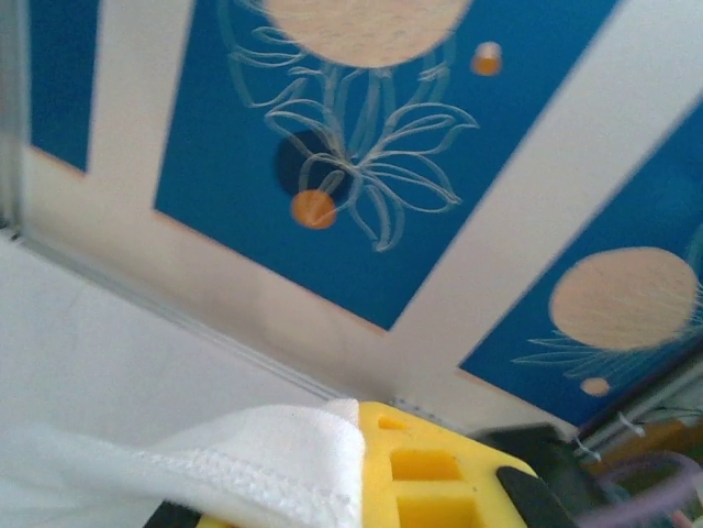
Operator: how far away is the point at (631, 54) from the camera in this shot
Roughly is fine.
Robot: Somewhere near 431 mm.
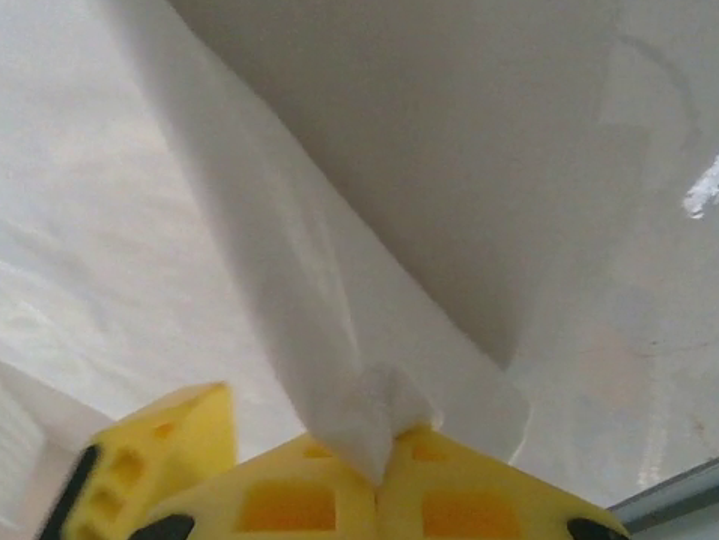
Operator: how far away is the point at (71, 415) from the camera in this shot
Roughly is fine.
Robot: Somewhere near 630 mm.
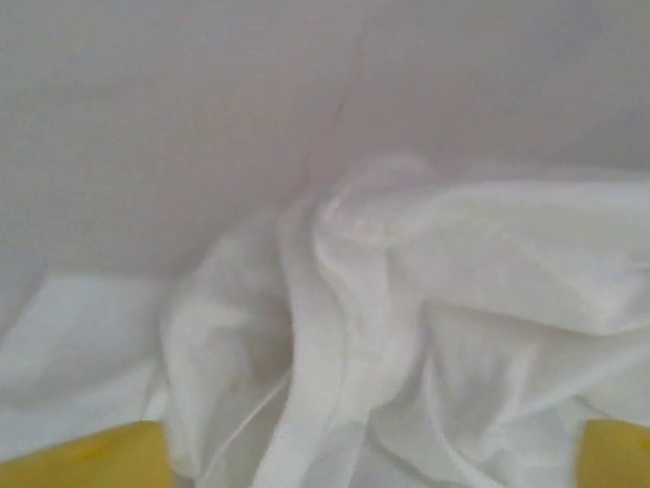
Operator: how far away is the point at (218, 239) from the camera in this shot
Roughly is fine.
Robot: Somewhere near 331 mm.
